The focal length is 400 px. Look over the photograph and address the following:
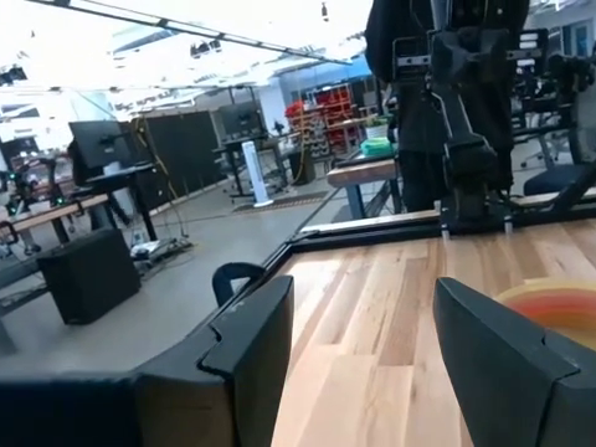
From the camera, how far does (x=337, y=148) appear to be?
556.1 centimetres

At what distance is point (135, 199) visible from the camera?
4595mm

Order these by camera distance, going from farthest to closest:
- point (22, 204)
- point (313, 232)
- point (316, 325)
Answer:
point (22, 204) → point (313, 232) → point (316, 325)

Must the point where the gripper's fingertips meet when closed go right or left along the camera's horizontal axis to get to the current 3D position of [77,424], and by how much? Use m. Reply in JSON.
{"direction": "left", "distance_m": 0.039}

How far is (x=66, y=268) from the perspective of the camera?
3217 mm

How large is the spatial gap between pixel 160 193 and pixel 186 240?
99.7cm

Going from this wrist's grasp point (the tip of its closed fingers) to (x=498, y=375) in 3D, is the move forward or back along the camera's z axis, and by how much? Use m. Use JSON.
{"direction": "back", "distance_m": 0.039}

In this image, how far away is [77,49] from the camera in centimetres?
530.1

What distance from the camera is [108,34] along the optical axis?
213.15 inches

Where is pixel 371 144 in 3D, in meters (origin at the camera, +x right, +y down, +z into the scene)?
(0.416, -0.440, 2.223)

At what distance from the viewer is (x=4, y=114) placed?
16.025ft

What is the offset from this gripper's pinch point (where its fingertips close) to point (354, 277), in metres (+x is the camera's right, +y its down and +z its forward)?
(0.075, 0.070, 0.558)

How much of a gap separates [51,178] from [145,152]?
1215 millimetres

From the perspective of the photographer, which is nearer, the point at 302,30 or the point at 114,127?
the point at 114,127

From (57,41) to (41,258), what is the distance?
332.8 centimetres

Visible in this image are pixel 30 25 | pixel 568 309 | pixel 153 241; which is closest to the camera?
pixel 568 309

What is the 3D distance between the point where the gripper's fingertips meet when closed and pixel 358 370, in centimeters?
35.1

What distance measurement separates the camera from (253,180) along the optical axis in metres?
5.53

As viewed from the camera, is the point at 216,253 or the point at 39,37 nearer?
the point at 216,253

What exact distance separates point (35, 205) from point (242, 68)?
3.21 metres

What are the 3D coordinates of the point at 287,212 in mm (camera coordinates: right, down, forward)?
(-121, -132, 5123)

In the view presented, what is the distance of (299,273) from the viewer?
74.8cm

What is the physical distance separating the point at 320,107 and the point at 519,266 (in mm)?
5114

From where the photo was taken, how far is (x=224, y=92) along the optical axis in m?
5.70

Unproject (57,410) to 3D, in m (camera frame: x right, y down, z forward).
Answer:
(-0.021, 0.016, 0.037)

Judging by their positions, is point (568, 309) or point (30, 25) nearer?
point (568, 309)

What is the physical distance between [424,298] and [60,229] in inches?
153.66
